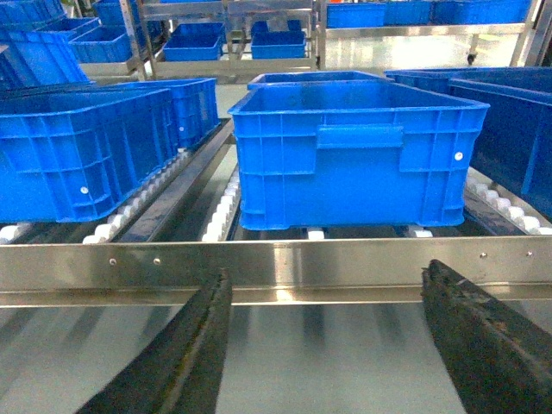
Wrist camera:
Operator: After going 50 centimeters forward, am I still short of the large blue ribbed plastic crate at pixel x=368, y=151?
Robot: nope
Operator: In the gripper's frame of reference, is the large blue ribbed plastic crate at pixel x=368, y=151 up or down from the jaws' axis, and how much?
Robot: down 7.7 centimeters
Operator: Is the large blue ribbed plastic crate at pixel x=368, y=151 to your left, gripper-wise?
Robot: nope
